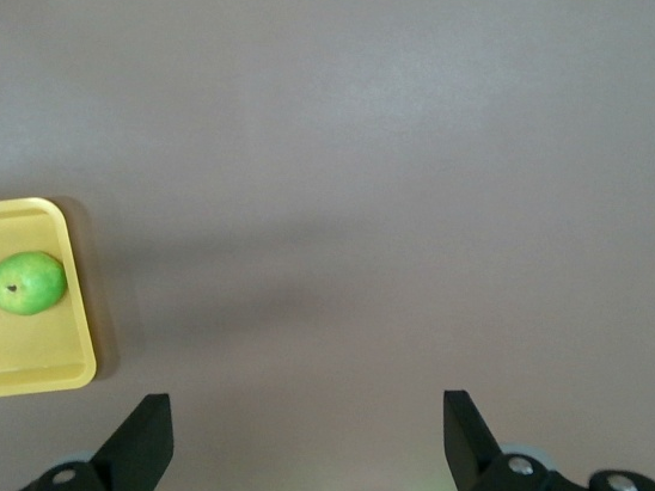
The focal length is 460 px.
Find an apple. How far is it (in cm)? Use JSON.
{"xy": [26, 281], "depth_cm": 56.5}
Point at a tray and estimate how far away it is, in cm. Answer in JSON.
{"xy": [25, 368], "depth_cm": 63.9}
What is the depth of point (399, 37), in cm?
55.5
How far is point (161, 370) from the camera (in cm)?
64.7
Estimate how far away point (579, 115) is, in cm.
56.7
